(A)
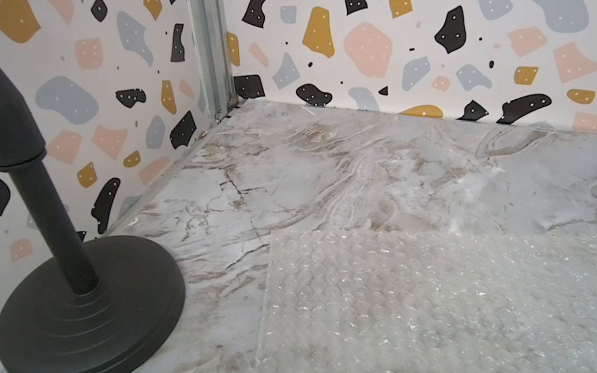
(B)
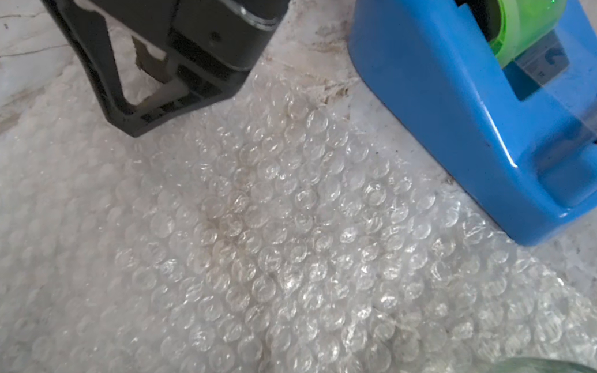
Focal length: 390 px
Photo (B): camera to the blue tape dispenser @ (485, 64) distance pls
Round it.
About 5 inches.
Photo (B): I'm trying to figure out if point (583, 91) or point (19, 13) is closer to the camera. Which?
That's point (583, 91).
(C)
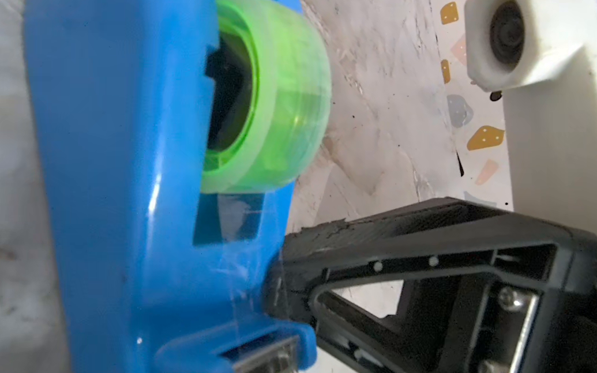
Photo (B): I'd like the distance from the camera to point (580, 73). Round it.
The camera is 5 inches from point (580, 73).
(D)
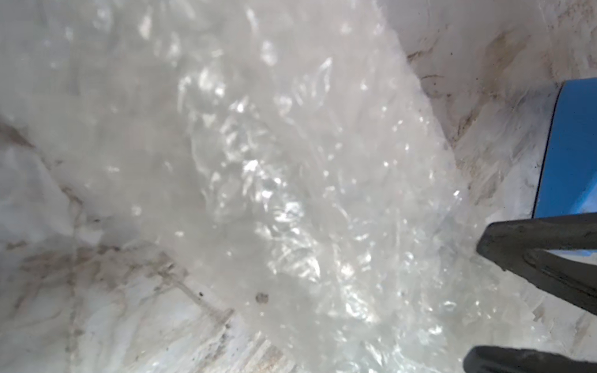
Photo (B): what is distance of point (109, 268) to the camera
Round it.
About 6 inches.
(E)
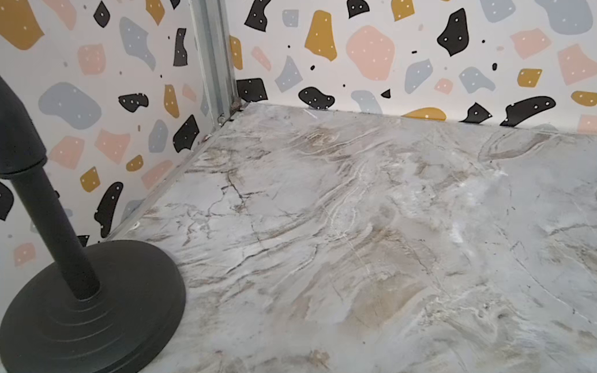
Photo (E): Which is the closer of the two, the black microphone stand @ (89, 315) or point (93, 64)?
Looks like the black microphone stand @ (89, 315).
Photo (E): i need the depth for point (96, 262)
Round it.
Roughly 11 inches.
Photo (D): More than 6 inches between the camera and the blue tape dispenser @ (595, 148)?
Yes.
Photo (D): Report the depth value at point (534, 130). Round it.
11 inches from the camera.
